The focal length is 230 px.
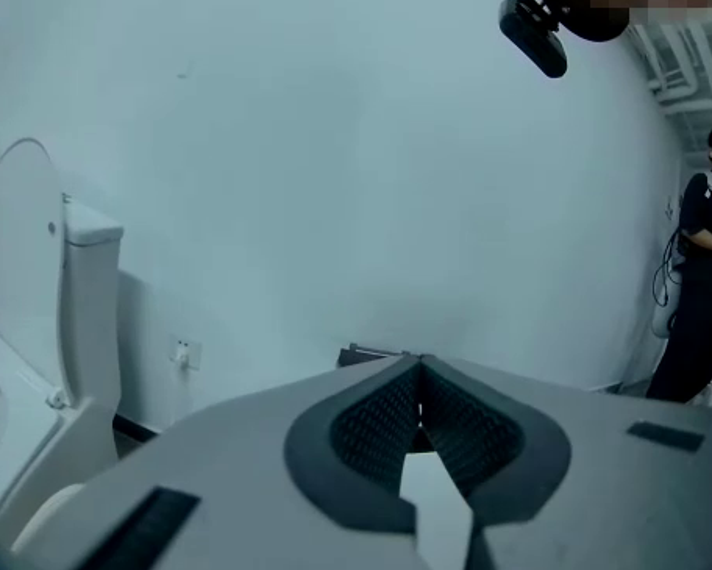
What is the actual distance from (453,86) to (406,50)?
155 millimetres

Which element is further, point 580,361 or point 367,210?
point 580,361

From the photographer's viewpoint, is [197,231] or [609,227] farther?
[609,227]

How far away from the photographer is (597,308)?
2.410 feet

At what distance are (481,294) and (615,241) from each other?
830mm

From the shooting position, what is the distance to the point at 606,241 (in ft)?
2.112

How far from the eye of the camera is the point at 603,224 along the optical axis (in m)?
0.619

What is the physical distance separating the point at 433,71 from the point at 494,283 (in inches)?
24.36

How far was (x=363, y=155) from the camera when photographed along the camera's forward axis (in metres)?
0.476

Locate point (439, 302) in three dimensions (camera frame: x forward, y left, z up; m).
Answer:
(0.601, -0.218, -0.050)

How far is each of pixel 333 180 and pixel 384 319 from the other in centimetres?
35.2

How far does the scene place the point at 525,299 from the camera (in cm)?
64.4

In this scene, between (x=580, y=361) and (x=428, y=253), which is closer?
(x=428, y=253)

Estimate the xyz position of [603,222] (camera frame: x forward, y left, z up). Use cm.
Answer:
(61.7, -101.1, 22.2)

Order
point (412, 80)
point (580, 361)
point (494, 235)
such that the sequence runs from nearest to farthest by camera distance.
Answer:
point (412, 80) < point (494, 235) < point (580, 361)

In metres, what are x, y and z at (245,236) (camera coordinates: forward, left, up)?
(0.501, 0.240, 0.097)

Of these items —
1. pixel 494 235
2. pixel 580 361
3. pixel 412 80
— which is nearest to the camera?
pixel 412 80

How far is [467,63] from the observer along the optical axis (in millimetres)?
419

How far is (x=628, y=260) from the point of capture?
2.315 ft

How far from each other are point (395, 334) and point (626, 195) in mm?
1276

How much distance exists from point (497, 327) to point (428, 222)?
411mm

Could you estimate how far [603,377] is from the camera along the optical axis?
0.912 m

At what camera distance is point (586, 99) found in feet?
1.506
